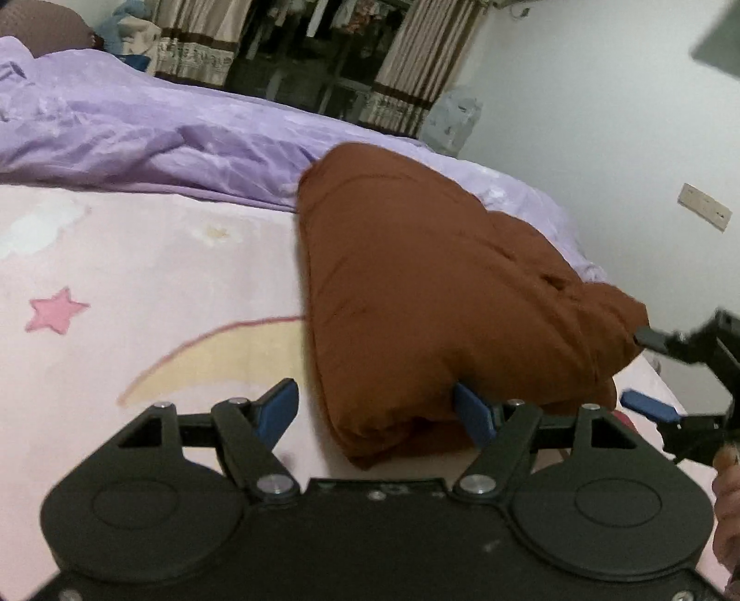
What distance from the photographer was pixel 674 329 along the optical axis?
94.2 cm

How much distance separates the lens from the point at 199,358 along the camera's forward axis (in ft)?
0.62

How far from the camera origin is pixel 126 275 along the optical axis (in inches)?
8.54

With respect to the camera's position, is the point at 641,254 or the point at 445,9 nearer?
the point at 641,254

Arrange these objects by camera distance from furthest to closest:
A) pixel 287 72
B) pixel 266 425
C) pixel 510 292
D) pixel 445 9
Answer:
pixel 287 72 > pixel 445 9 > pixel 510 292 > pixel 266 425

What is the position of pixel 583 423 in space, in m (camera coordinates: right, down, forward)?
(0.055, 0.034, 0.078)

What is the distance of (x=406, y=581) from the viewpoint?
3.7 centimetres

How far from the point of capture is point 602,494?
48mm

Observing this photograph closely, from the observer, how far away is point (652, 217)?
1059 millimetres

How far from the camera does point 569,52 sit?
1419mm

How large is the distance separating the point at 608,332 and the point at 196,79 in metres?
2.40

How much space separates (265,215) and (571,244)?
31.76 inches

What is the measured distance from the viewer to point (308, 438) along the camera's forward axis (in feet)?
0.56

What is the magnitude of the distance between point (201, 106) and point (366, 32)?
2814mm

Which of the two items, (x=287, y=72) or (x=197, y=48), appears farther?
(x=287, y=72)

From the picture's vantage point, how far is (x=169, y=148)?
1.198 ft

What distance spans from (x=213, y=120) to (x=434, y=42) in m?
2.28

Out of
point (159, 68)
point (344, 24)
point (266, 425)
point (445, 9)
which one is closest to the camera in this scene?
point (266, 425)

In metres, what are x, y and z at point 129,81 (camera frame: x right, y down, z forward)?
(-0.997, -0.868, 0.879)

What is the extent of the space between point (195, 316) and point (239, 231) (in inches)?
5.98

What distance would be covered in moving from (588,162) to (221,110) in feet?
5.21

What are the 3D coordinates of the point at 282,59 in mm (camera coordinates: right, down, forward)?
(-961, -2354, 2682)

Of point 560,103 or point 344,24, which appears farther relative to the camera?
point 344,24
